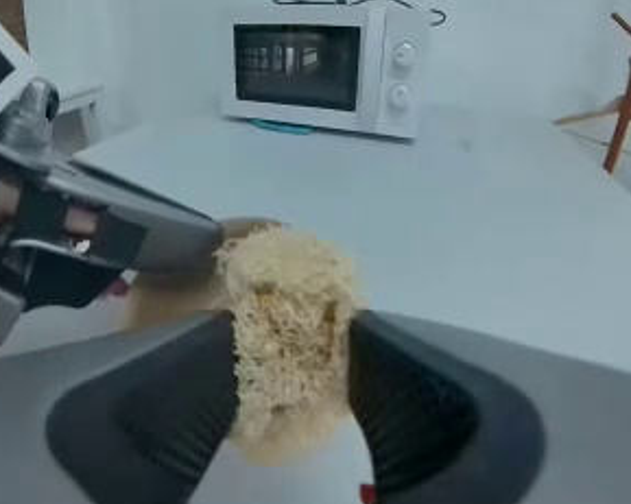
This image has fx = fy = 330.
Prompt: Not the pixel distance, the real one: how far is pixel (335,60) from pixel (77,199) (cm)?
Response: Straight-line distance, pixel (335,60) to pixel (77,199): 55 centimeters.

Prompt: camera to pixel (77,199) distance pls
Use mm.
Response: In this image, the depth of pixel (77,199) is roughly 114 millimeters.

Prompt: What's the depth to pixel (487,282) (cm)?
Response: The estimated depth of pixel (487,282) from the camera is 33 centimeters.

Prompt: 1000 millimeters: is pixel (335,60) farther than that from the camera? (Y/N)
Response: N

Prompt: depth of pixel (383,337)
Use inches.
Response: From where the picture was taken, pixel (383,337) is about 4 inches away.

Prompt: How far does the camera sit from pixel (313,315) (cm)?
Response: From where the picture was taken, pixel (313,315) is about 11 centimeters away.

